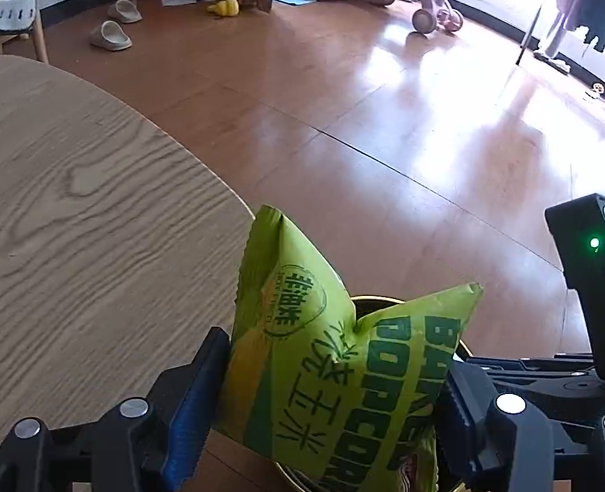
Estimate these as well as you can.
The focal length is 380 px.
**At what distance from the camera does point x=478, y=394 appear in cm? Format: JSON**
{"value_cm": 8.0}

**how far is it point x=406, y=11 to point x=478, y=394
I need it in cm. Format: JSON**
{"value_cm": 266.9}

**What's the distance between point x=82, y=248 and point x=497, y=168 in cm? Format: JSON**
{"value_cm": 120.7}

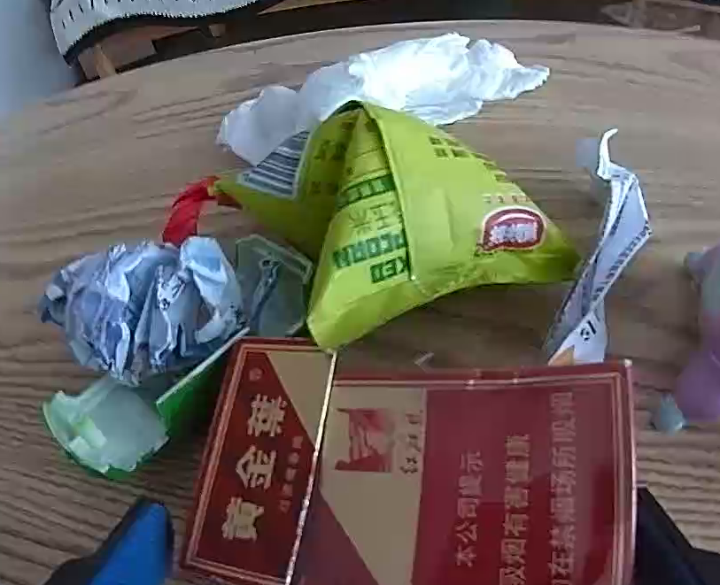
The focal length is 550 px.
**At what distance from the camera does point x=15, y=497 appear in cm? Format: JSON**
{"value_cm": 14.1}

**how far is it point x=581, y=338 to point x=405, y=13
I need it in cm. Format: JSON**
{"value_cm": 139.8}

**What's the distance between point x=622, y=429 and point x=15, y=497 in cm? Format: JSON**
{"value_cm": 17.4}

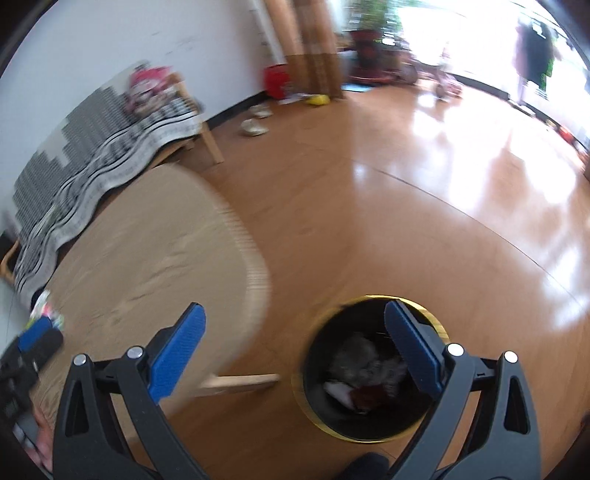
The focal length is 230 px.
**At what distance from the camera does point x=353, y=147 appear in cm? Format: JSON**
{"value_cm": 107.7}

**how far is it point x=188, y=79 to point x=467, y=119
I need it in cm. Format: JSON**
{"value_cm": 222.5}

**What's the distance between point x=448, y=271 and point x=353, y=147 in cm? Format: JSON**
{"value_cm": 78.2}

